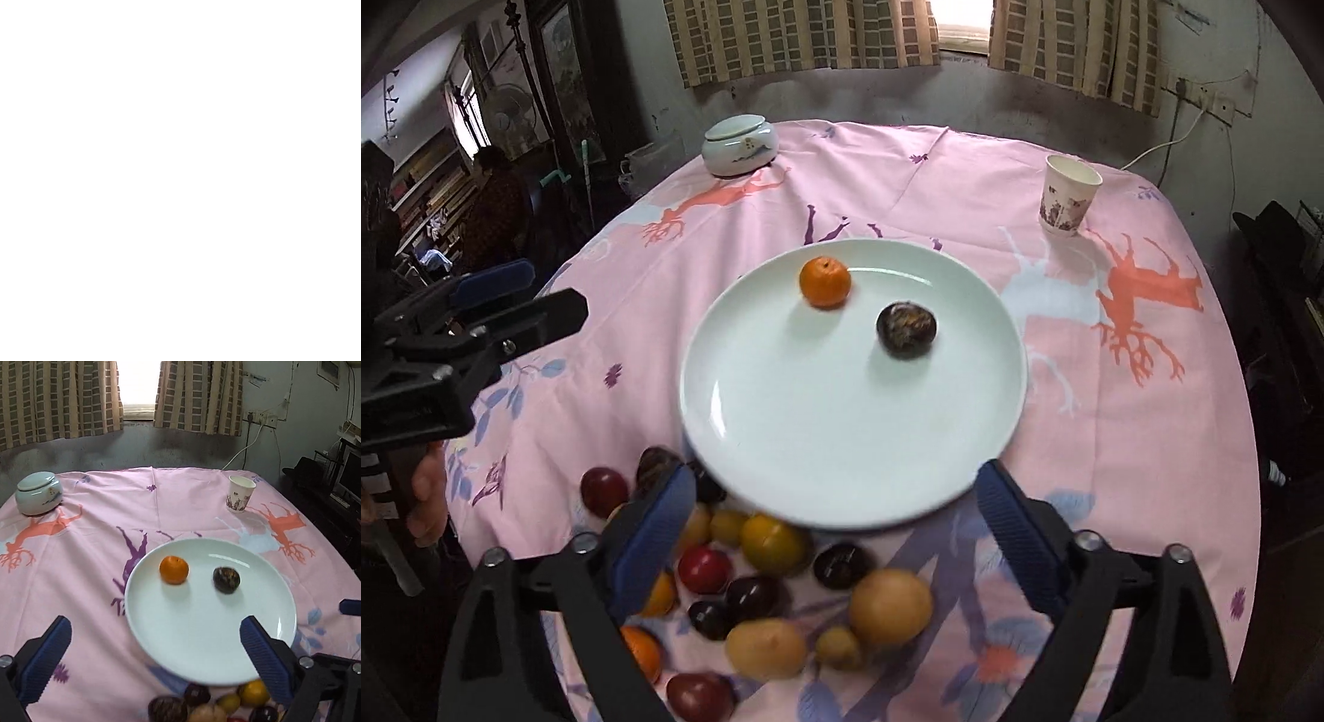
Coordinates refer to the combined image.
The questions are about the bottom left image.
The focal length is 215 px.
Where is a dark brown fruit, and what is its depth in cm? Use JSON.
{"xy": [226, 580], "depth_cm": 31.1}
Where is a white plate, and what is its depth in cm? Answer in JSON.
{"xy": [190, 649], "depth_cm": 25.3}
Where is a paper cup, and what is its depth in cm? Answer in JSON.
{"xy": [240, 494], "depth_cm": 47.3}
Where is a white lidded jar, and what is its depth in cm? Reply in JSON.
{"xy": [39, 498], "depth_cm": 46.2}
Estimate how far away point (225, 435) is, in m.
1.027
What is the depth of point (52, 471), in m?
1.053
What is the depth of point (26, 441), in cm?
87.5
